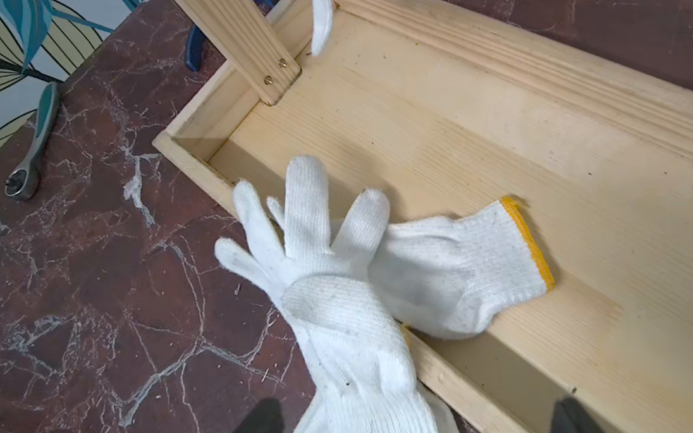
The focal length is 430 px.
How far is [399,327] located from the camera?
0.272 m

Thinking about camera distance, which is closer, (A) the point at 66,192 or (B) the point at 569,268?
(B) the point at 569,268

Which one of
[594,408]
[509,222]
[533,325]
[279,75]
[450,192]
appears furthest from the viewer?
[279,75]

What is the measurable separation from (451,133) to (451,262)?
4.25 inches

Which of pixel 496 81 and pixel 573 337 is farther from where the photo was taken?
pixel 496 81

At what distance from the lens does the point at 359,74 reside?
41.3cm

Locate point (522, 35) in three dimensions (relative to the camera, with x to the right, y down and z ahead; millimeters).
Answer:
(136, -131, 302)

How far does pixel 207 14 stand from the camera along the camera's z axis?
0.349 m

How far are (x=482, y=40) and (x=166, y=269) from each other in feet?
1.103

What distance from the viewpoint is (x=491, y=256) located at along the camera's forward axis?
29.5 cm

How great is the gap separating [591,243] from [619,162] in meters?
0.064

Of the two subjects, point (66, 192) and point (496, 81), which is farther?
point (66, 192)

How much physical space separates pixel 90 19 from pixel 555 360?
709 millimetres

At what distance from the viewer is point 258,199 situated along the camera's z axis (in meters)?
0.315

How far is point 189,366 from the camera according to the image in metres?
0.377

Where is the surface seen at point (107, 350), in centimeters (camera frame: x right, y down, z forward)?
(-19.8, 10.4, 41.3)

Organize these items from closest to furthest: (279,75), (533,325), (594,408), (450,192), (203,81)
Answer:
1. (594,408)
2. (533,325)
3. (450,192)
4. (279,75)
5. (203,81)

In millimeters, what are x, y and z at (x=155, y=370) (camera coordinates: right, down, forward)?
(-150, 114, 388)

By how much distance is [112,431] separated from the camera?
1.256 ft

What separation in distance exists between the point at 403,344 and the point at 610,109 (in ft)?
0.710

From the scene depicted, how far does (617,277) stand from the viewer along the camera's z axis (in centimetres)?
26.7

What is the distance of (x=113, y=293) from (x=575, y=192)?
410 mm

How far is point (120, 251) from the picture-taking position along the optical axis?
45.1cm
